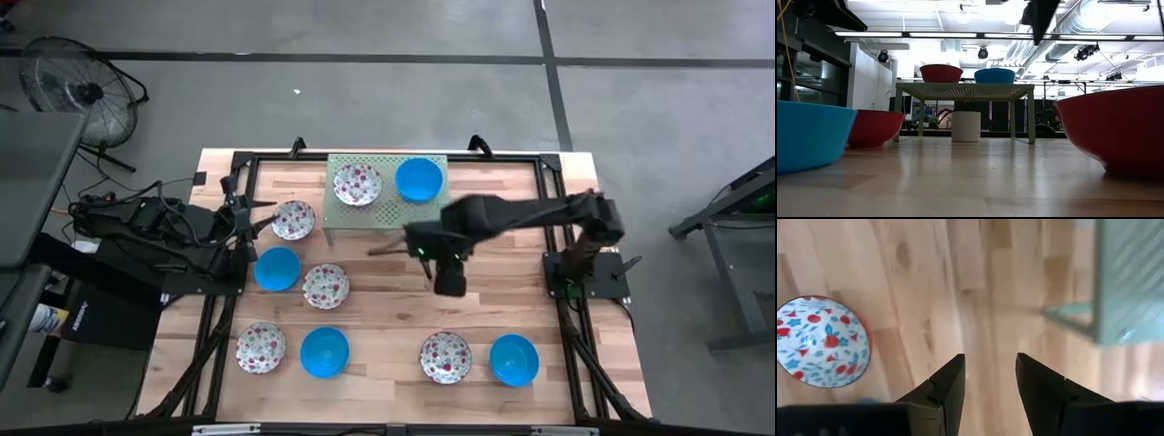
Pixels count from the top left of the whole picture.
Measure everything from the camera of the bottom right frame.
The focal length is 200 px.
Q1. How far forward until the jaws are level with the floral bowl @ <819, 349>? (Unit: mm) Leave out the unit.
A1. 156

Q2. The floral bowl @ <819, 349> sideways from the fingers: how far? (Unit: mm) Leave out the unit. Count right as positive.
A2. -235

